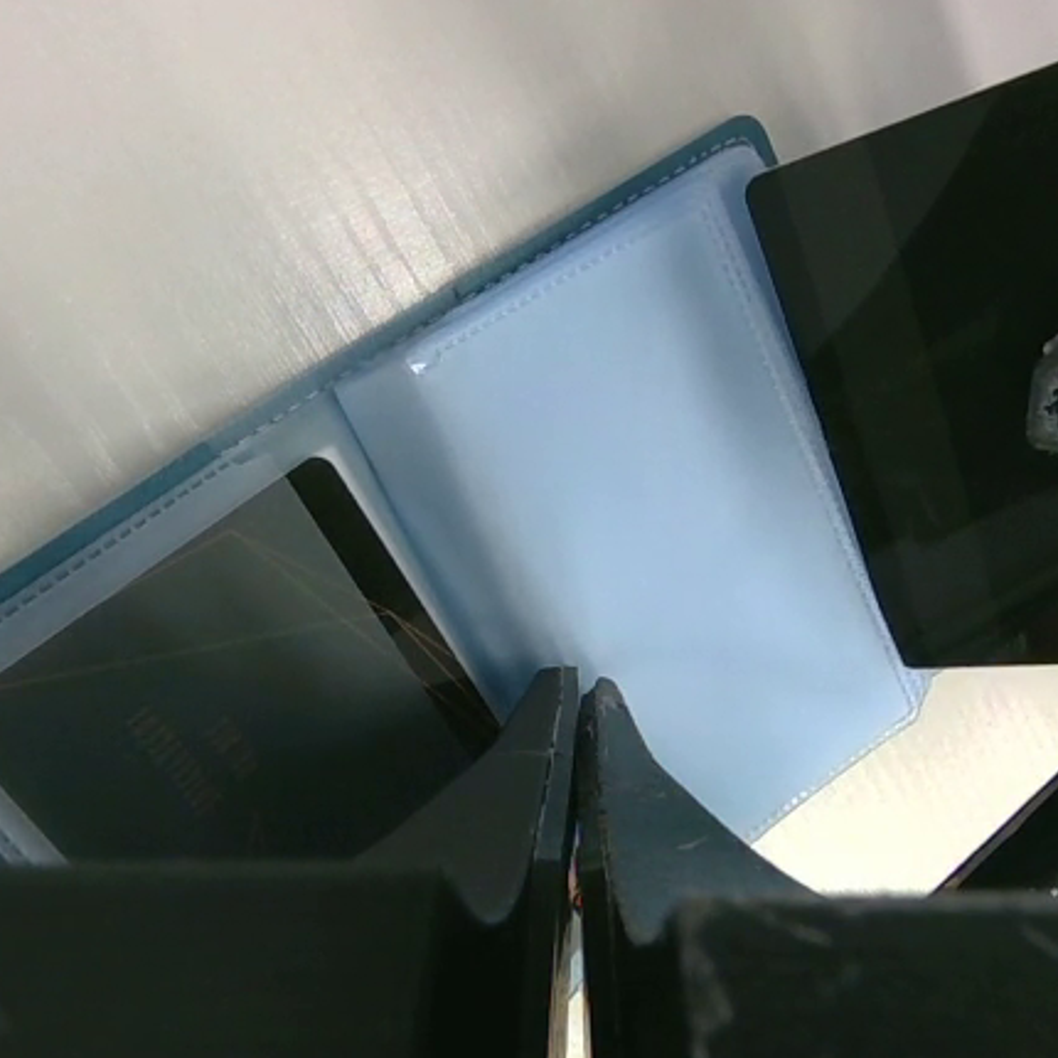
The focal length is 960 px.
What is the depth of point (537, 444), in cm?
13.8
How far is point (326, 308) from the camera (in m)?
0.13
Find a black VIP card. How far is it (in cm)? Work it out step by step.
Pixel: (262, 700)
Endpoints: (56, 846), (417, 599)
Apparent span = √((417 − 56)² + (846 − 599)²) = 437 px
Actual span ≈ 5.4 cm
Depth = focal length × actual span / apparent span = 960 × 5.4 / 437 = 11.9 cm
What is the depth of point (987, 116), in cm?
11.6
